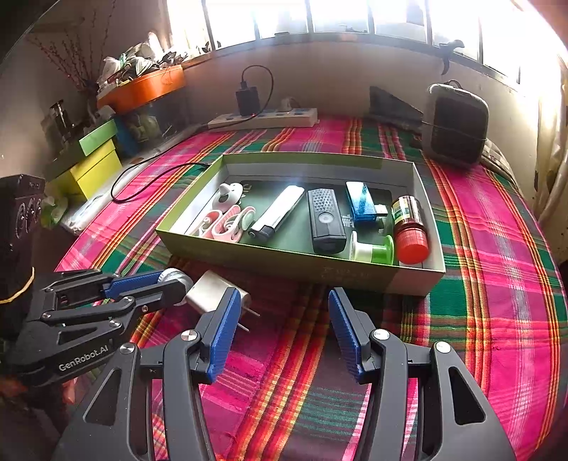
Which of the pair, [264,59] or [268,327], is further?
[264,59]

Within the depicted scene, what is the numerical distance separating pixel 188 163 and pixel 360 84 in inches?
16.22

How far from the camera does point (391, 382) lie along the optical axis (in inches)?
2.00

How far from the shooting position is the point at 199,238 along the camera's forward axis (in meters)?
0.165

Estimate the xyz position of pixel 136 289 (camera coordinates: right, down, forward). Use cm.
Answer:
(-10.1, 3.6, 12.4)

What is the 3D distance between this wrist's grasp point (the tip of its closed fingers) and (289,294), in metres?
0.037

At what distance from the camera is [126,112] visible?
1.350 ft

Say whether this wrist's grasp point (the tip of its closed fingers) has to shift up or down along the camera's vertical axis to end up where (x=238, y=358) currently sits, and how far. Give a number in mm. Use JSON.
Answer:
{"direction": "down", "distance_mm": 47}

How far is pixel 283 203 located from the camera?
0.727 feet

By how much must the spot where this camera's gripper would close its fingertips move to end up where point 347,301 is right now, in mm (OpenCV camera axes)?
(31, -5, -28)

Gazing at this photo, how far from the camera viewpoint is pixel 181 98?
0.518 metres

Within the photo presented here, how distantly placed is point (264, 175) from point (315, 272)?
17.0cm

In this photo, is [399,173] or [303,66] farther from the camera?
[303,66]

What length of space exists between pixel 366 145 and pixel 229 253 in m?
0.301

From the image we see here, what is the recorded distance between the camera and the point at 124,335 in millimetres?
89

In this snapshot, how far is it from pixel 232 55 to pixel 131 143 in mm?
381

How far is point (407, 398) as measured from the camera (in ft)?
0.144

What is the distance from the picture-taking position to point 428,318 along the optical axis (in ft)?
0.430

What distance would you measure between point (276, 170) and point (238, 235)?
11.0 cm

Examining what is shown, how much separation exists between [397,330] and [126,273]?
0.268 m

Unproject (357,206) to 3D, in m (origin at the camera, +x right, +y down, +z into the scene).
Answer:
(0.071, -0.031, 0.197)

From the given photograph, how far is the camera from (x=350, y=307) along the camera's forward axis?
9.6cm

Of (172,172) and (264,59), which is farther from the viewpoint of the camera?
(264,59)

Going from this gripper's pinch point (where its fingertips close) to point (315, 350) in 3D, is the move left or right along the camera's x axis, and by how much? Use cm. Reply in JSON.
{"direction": "right", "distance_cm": 2.1}

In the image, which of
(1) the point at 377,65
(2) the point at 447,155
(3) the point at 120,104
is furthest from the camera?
(3) the point at 120,104

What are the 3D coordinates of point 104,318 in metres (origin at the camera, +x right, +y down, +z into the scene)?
(-0.105, 0.047, 0.091)

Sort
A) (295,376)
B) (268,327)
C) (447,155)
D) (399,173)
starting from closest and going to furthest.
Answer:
1. (295,376)
2. (268,327)
3. (399,173)
4. (447,155)
